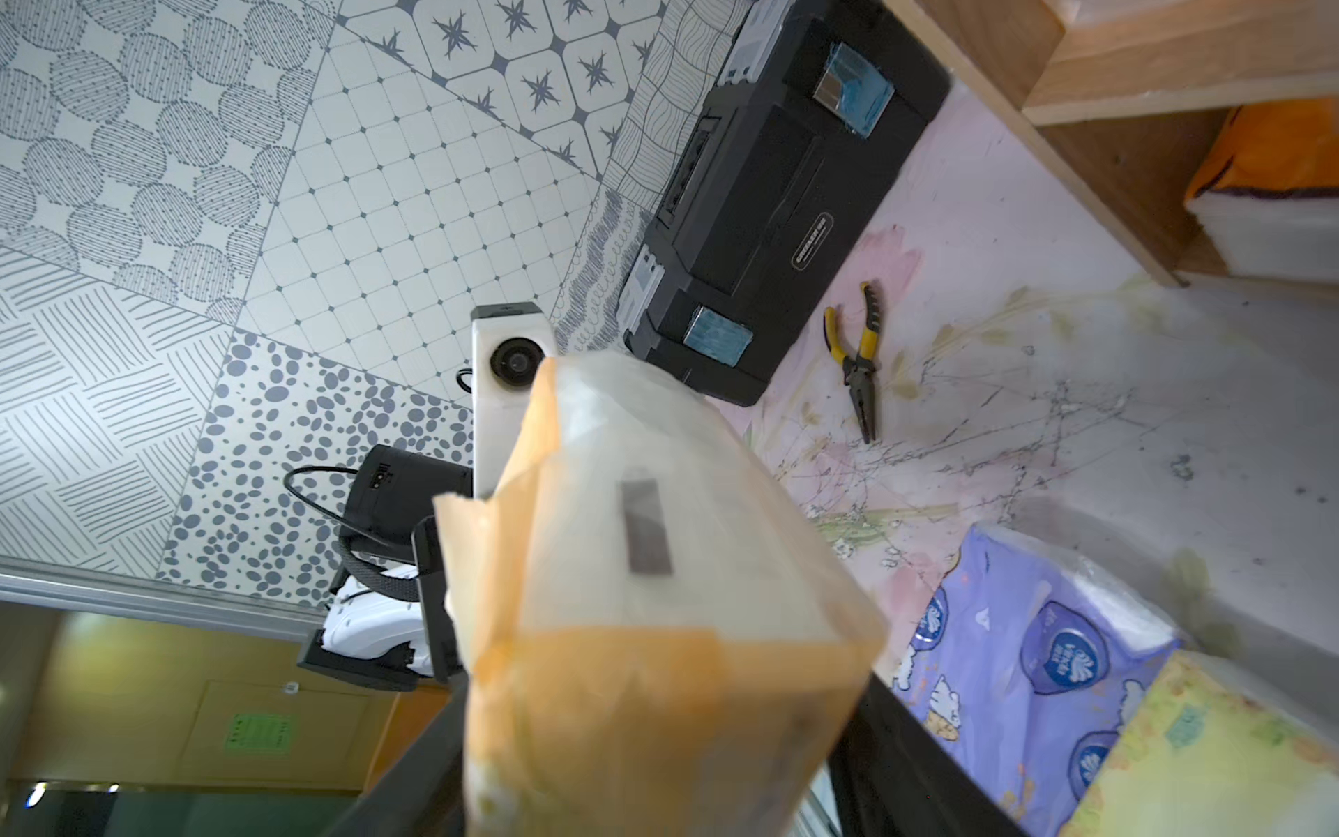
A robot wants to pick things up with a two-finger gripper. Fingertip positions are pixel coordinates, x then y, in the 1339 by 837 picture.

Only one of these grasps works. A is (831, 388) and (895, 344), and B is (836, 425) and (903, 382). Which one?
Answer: A

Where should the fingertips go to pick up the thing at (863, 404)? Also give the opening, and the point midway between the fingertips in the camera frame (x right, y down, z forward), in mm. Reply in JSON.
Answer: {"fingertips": [[837, 377], [887, 348]], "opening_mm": 61, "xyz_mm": [198, -43, 469]}

